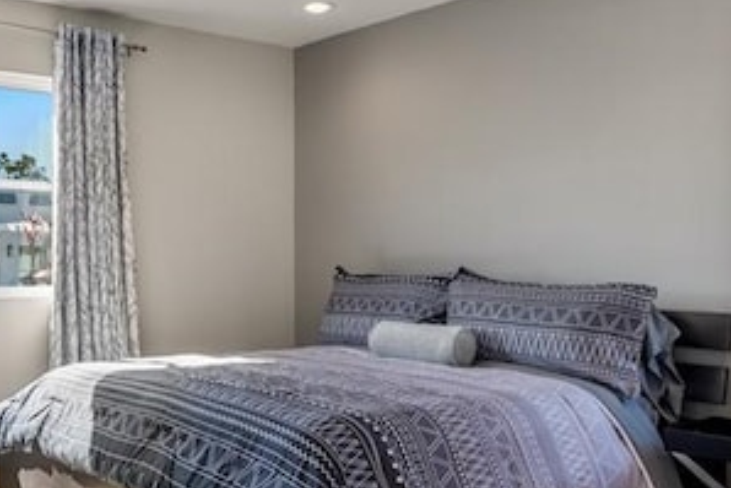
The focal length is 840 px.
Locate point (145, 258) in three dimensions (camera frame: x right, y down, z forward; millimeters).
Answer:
(-1251, 84, 4664)

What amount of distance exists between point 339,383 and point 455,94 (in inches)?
84.4

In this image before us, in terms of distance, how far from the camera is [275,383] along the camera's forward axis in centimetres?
285

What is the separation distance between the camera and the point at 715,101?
3.63 m

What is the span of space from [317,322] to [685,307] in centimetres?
227

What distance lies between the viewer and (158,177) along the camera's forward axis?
4.73 meters

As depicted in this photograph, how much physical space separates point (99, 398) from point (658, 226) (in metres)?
2.38

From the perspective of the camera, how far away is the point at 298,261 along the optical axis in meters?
5.43

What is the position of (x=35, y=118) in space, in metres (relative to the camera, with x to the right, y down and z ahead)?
(-1.77, -0.68, 4.29)

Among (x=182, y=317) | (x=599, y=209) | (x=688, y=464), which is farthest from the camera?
(x=182, y=317)

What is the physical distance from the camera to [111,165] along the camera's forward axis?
14.4 ft

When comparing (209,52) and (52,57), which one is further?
(209,52)

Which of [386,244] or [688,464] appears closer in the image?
[688,464]

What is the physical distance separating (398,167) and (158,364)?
200 cm

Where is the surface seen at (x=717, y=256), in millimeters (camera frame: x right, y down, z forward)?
(1335, 46, 3614)

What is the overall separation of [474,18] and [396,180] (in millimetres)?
950

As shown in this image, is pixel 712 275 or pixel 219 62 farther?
pixel 219 62

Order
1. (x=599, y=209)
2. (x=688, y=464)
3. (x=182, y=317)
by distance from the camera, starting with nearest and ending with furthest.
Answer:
(x=688, y=464), (x=599, y=209), (x=182, y=317)

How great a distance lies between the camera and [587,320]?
349 centimetres

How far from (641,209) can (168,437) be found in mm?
2268

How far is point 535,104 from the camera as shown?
4.20 meters

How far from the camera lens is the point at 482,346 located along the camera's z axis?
146 inches

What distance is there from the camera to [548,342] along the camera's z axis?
11.6 feet
